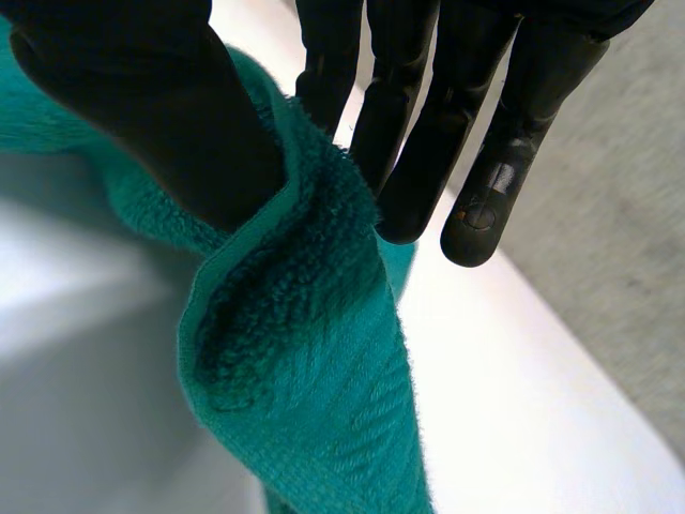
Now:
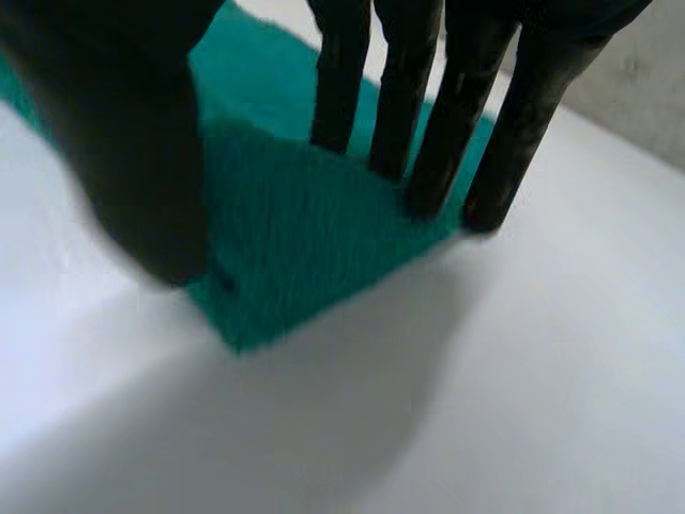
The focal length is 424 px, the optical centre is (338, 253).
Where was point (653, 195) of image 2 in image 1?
[497, 300]
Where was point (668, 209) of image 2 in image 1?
[504, 315]
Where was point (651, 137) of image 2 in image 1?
[512, 246]
